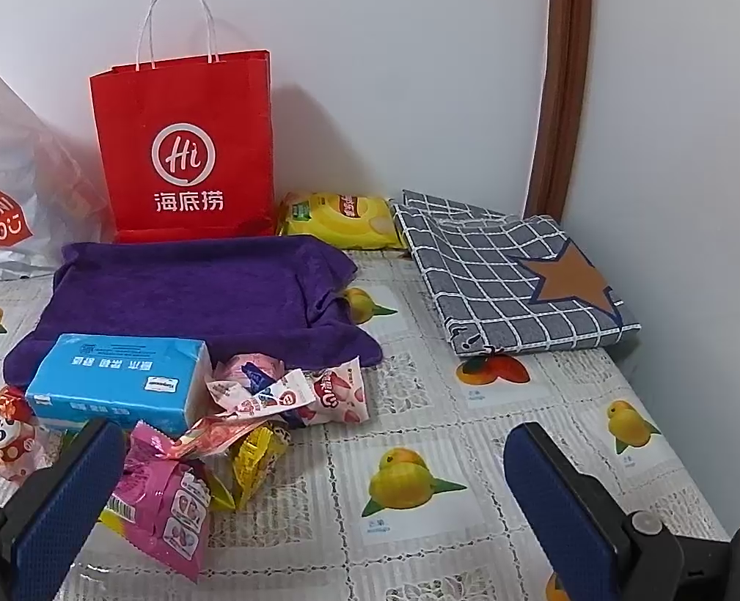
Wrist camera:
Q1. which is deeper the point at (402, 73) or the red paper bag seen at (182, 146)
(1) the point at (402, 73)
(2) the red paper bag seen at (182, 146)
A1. (1)

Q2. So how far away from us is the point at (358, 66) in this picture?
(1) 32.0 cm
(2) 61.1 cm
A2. (2)

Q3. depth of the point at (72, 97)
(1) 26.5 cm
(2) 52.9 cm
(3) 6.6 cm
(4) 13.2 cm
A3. (2)

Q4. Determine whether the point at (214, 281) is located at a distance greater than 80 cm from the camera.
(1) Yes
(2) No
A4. (2)

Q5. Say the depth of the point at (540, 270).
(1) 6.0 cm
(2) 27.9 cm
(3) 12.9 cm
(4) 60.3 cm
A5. (4)

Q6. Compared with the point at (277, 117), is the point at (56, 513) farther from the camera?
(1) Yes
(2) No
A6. (2)

